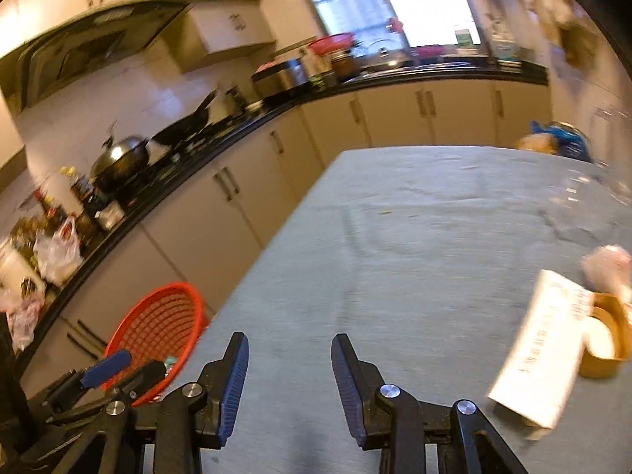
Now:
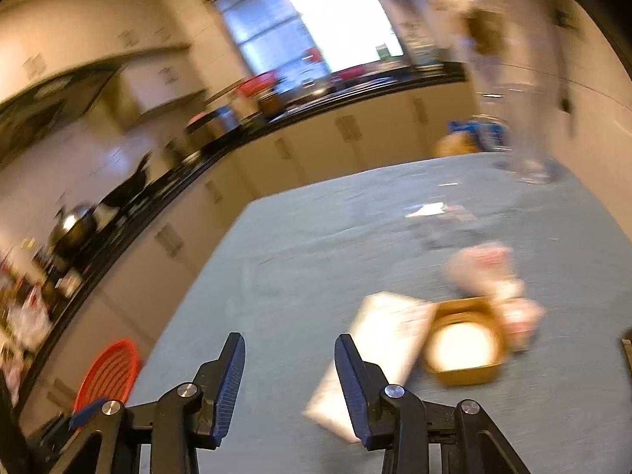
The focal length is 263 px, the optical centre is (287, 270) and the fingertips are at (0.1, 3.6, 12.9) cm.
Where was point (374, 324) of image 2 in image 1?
[550, 300]
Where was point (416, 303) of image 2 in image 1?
[580, 288]
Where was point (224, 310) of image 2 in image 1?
[335, 260]
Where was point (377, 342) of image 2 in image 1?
[555, 318]
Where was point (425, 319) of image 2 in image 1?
[589, 305]
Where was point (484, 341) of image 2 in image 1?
[608, 338]
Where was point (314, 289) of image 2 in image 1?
[452, 253]
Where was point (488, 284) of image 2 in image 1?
[616, 285]
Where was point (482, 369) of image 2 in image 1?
[612, 362]
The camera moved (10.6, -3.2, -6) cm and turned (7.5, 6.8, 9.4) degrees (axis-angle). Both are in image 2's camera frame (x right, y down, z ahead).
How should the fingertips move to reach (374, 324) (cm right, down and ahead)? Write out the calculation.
In image 1: (550, 300)
Lens distortion: too large to triangulate
Estimated depth ≈ 19.3 cm
Right of the camera ≈ 6.8 cm
Down from the camera ≈ 4.1 cm
From the fingertips = (right, down, depth) - fingertips = (6.8, 4.1, 19.3) - (0.1, 3.6, 12.9) = (6.7, 0.5, 6.4) cm
Between the fingers? no
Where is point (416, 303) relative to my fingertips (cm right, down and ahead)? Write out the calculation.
In image 1: (580, 288)
Lens distortion: too large to triangulate
Estimated depth ≈ 18.3 cm
Right of the camera ≈ 9.9 cm
Down from the camera ≈ 2.5 cm
From the fingertips = (right, down, depth) - fingertips = (9.9, 2.5, 18.3) - (0.1, 3.6, 12.9) = (9.8, -1.1, 5.4) cm
Between the fingers? no
